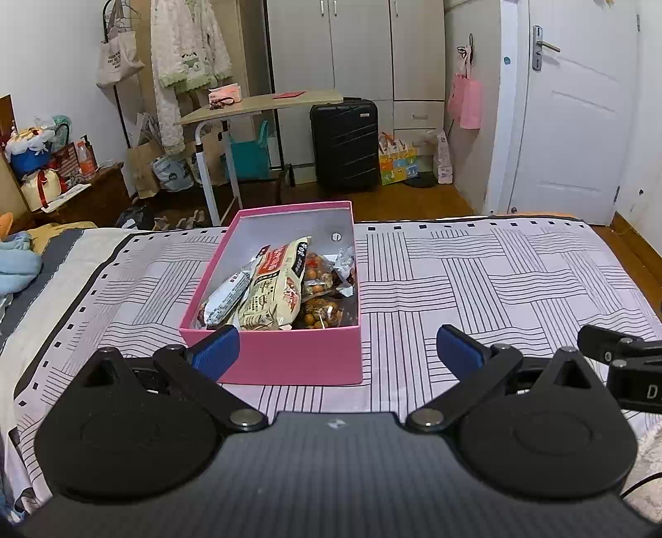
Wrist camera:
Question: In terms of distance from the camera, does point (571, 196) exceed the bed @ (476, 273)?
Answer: yep

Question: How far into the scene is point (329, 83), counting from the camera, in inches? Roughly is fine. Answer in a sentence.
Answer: The range from the camera to point (329, 83) is 62 in.

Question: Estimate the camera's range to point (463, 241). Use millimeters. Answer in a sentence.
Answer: The distance from the camera to point (463, 241) is 579 mm.

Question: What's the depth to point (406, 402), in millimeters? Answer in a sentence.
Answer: The distance between the lens and point (406, 402) is 326 mm.

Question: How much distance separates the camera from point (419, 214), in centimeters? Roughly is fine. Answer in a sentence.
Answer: In this image, the depth of point (419, 214) is roughly 155 cm.

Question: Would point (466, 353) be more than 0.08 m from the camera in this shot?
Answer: yep

